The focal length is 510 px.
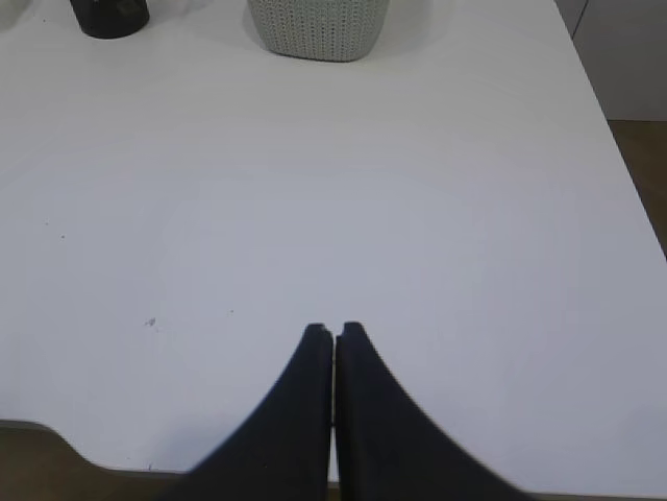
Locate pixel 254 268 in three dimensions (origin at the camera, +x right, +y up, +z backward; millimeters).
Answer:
(-63, -29, -395)

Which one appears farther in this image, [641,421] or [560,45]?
[560,45]

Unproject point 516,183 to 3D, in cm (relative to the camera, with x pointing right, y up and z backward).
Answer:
(15.9, 4.2, -45.2)

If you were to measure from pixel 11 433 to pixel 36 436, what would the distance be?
0.018 metres

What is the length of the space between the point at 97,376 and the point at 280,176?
0.213m

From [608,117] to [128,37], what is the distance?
1.433 metres

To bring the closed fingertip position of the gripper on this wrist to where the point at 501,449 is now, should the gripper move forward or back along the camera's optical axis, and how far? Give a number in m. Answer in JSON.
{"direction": "forward", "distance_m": 0.196}

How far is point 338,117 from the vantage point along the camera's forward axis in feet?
1.653

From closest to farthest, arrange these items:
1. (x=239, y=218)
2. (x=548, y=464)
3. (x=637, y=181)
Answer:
(x=548, y=464) < (x=239, y=218) < (x=637, y=181)

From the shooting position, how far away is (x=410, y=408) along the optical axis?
0.081 meters

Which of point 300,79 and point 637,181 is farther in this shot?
point 637,181

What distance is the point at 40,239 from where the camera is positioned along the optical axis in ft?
1.344

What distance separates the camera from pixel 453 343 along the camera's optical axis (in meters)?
0.359

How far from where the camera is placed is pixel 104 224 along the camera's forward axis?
41.9 cm

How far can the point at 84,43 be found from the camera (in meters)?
0.577

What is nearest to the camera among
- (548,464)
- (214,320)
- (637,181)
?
(548,464)

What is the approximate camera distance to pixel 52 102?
513 millimetres

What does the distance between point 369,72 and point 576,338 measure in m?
0.335

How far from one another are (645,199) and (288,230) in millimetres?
1279

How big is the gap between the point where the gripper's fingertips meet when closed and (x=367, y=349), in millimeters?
21

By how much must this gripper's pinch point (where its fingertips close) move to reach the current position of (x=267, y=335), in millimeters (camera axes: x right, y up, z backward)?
(-47, -48, -240)

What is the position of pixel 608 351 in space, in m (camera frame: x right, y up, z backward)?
(0.188, -0.083, -0.356)

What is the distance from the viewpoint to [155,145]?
47.7 centimetres

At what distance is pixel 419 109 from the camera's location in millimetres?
512

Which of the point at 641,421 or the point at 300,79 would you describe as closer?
the point at 641,421

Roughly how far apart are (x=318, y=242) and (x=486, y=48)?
0.324 meters

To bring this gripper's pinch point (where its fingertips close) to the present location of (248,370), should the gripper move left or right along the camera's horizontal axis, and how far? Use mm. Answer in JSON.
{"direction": "left", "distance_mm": 58}
